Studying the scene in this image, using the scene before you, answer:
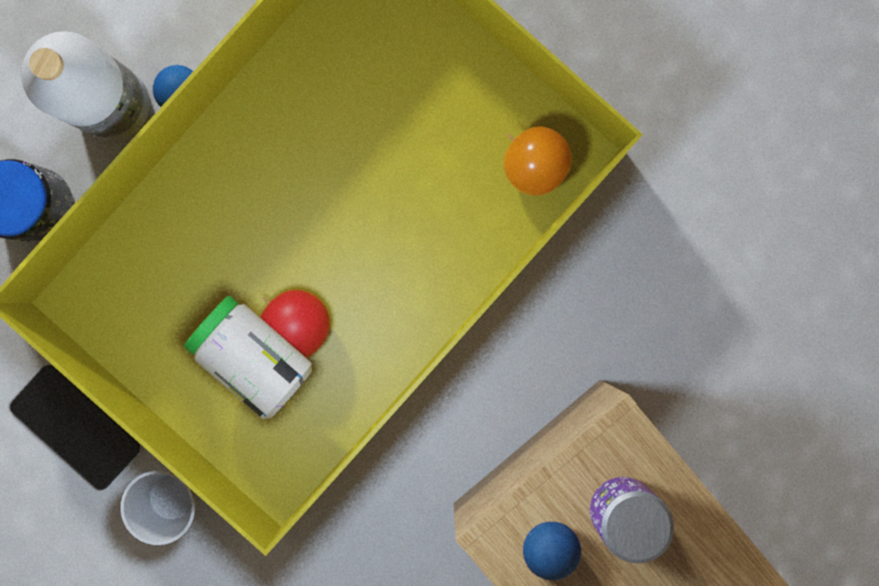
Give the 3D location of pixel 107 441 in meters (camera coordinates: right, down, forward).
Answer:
(-0.386, 0.173, 1.805)

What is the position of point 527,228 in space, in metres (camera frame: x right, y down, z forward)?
(0.103, -0.075, 1.811)

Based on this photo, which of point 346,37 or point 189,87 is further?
point 346,37

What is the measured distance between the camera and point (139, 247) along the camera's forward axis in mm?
1811

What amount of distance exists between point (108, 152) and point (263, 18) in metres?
0.259

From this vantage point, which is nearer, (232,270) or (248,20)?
(248,20)

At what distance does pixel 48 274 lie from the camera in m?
1.772

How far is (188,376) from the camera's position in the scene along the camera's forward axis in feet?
5.940

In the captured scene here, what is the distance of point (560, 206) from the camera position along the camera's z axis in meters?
1.811

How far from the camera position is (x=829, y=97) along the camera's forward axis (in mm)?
1814

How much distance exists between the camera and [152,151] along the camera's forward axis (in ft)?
5.721

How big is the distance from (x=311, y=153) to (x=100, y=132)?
9.63 inches

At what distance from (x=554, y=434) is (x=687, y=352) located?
0.740 feet

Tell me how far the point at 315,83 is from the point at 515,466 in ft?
1.657

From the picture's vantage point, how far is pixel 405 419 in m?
1.813

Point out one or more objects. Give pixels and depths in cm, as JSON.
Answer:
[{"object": "can", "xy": [631, 520], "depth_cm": 141.0}, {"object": "bottle", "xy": [84, 86], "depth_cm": 155.7}]

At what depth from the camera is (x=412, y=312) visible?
1811 mm
